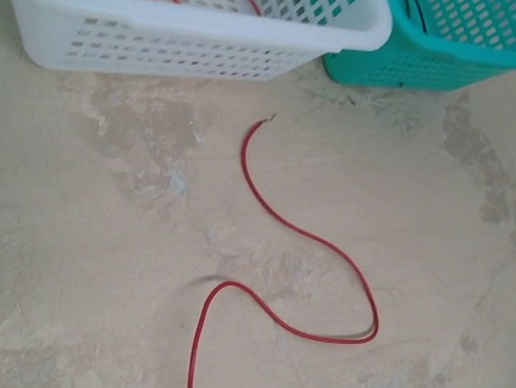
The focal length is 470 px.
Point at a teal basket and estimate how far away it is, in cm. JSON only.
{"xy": [471, 24], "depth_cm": 52.0}
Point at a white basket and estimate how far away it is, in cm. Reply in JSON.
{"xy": [322, 10], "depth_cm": 35.7}
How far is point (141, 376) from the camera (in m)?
0.275
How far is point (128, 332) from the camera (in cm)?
27.9
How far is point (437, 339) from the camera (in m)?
0.411
